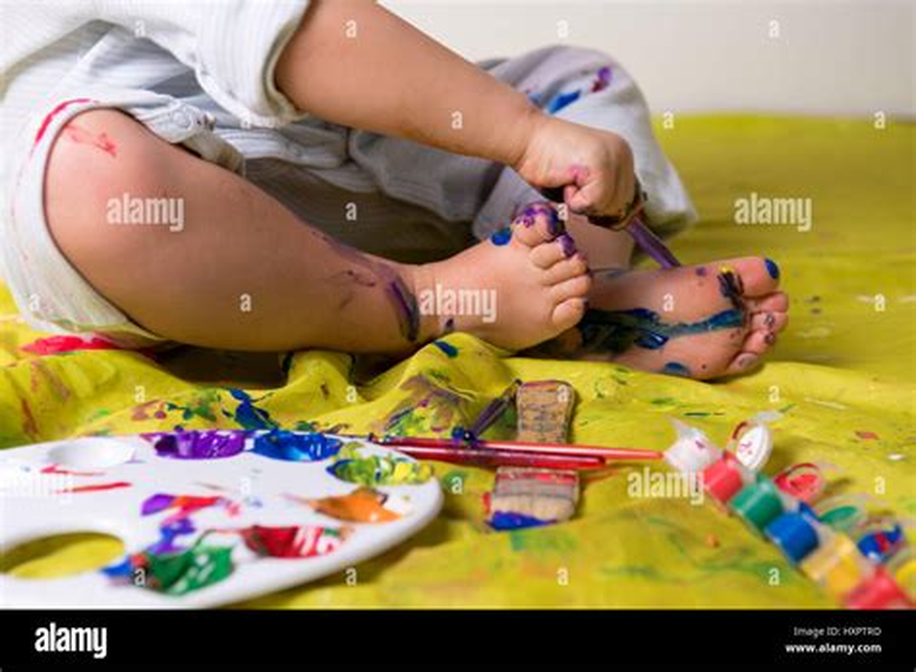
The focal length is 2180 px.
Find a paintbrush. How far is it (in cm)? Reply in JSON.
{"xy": [520, 448], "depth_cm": 109.3}
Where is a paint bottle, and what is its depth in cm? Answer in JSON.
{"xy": [837, 564], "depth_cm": 95.7}
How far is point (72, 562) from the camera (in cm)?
98.9
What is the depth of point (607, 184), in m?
1.25
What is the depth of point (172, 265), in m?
1.18
